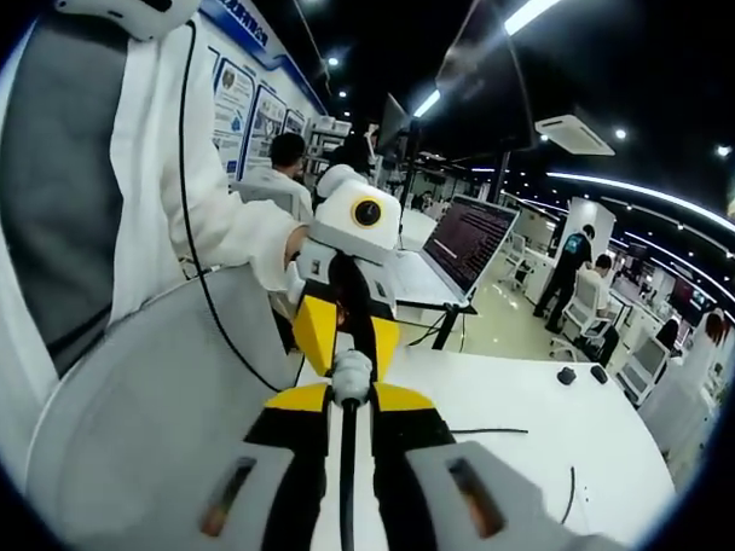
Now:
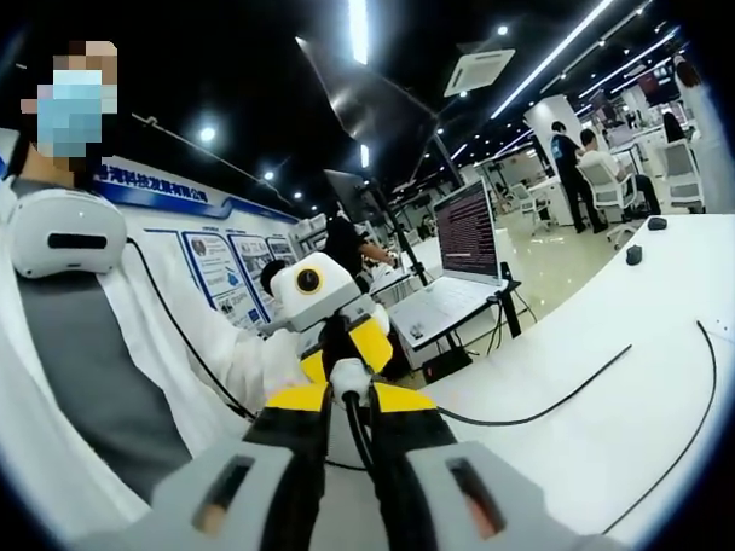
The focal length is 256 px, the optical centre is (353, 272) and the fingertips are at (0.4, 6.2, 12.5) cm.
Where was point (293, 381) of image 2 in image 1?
[257, 264]
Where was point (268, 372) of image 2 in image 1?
[234, 236]
